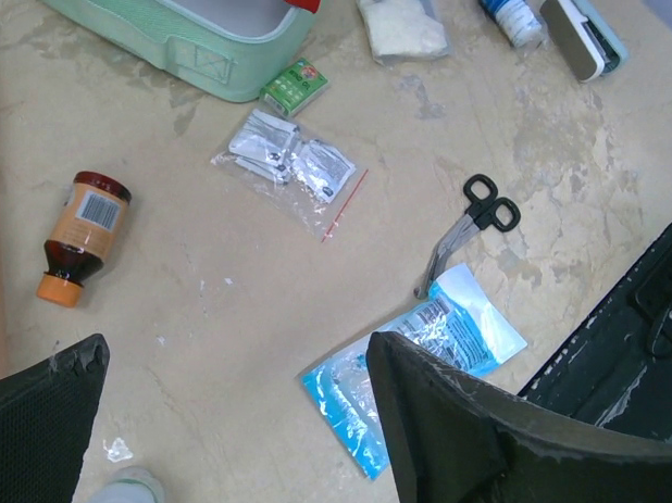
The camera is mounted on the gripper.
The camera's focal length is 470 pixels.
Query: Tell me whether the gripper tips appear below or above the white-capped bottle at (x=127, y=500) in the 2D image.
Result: Above.
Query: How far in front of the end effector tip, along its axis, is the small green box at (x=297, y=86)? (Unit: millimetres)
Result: 328mm.
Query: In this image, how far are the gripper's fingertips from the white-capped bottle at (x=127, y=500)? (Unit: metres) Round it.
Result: 0.18m.
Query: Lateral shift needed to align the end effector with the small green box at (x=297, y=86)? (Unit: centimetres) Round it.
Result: 3cm right.
